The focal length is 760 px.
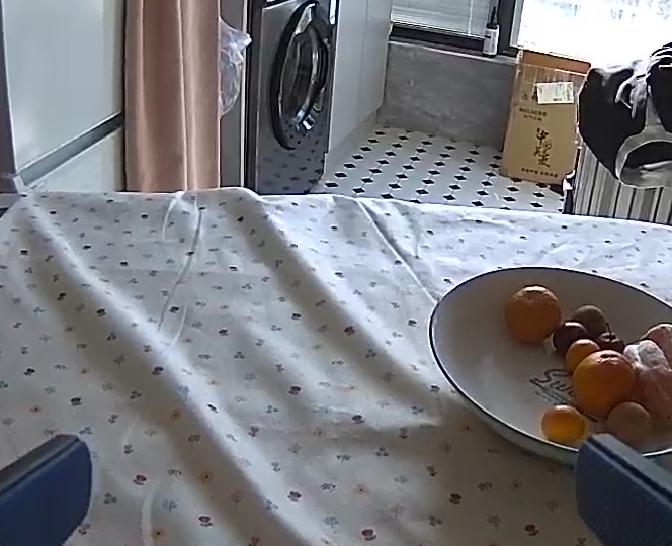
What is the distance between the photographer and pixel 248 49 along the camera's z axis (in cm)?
181.6

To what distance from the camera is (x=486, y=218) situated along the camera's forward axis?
0.72 metres

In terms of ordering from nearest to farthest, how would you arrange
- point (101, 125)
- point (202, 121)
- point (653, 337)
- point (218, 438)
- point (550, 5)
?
1. point (218, 438)
2. point (653, 337)
3. point (101, 125)
4. point (202, 121)
5. point (550, 5)

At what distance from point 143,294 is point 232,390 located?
0.13 metres

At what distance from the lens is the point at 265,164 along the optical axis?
2048mm

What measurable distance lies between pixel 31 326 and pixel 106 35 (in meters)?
0.90

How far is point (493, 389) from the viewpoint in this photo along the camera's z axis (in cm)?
47.9

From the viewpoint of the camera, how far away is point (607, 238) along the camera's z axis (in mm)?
705

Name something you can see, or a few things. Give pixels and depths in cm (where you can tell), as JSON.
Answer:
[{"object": "small kumquat", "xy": [565, 424]}, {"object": "white bowl", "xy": [472, 338], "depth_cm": 50.8}]

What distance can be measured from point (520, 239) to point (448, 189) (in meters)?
1.92

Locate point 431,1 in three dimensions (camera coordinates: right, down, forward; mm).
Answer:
(395, -1121, 2958)

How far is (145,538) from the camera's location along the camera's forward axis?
0.36m

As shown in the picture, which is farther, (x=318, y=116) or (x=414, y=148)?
(x=414, y=148)

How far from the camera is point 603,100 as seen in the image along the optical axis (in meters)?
1.37

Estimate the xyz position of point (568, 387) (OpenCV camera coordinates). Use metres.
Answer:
(0.156, 0.078, 0.488)

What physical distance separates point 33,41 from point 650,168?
3.682 ft

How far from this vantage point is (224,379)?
18.85 inches

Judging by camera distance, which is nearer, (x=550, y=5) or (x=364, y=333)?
(x=364, y=333)
